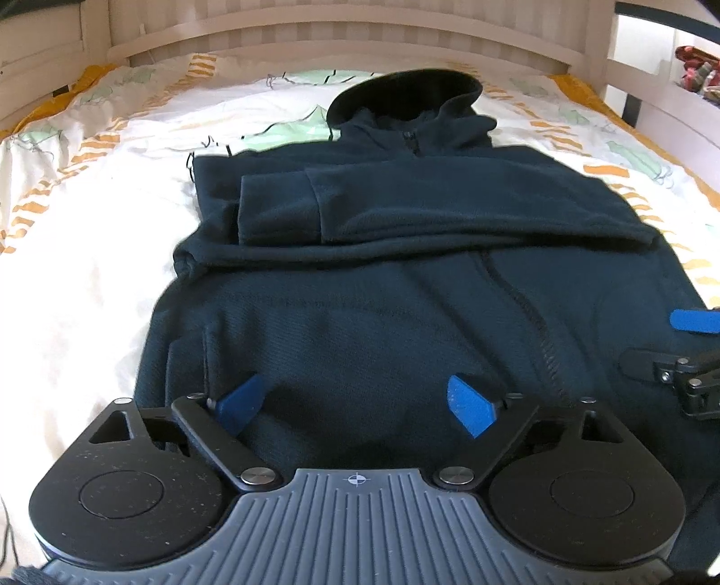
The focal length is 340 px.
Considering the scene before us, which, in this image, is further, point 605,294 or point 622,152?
point 622,152

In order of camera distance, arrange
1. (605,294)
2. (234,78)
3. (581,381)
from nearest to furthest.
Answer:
(581,381) < (605,294) < (234,78)

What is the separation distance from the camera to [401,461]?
12.1 cm

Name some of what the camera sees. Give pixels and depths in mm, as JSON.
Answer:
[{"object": "dark navy zip jacket", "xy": [404, 292], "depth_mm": 186}, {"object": "white quilt", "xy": [90, 270], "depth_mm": 198}]

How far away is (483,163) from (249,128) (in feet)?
1.116

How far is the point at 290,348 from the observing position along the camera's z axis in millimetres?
159

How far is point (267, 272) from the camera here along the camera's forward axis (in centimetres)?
19.6

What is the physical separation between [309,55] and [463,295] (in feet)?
3.483

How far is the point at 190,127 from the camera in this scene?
0.439 meters

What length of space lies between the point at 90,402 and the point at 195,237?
120 mm

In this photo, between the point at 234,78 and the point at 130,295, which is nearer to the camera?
the point at 130,295

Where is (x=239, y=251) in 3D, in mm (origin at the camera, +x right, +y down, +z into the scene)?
(-71, -30, 194)

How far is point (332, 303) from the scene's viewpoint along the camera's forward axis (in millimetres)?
181

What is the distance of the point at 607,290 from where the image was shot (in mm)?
189

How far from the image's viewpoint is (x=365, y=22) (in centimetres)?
83.2

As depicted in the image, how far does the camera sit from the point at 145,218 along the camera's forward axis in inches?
9.38

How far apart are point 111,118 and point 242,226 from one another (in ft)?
2.105

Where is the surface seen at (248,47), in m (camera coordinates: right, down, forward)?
(-0.364, -0.855, 0.848)
